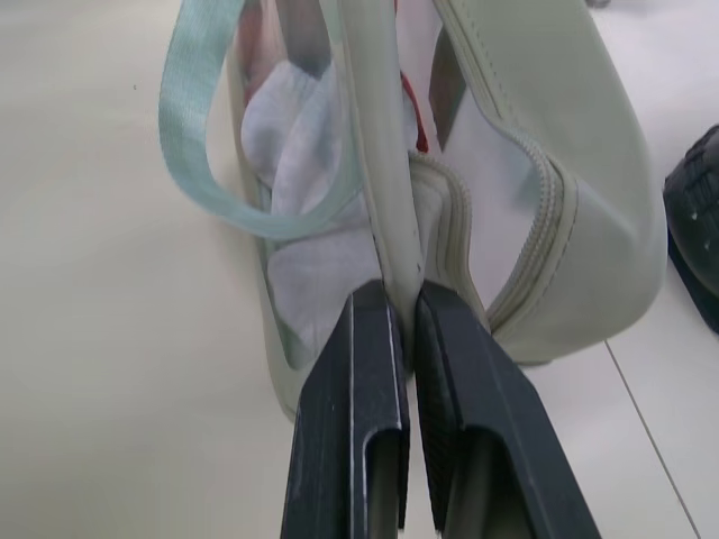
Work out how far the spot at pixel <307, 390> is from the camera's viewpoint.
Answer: 6.5 cm
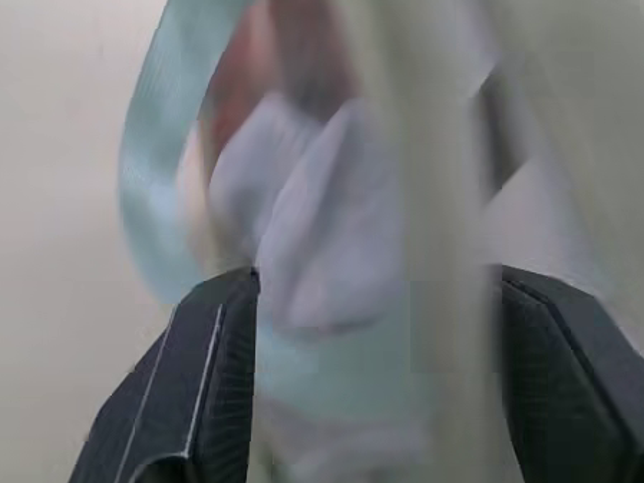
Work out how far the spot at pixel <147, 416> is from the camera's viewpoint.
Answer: 6.1 cm
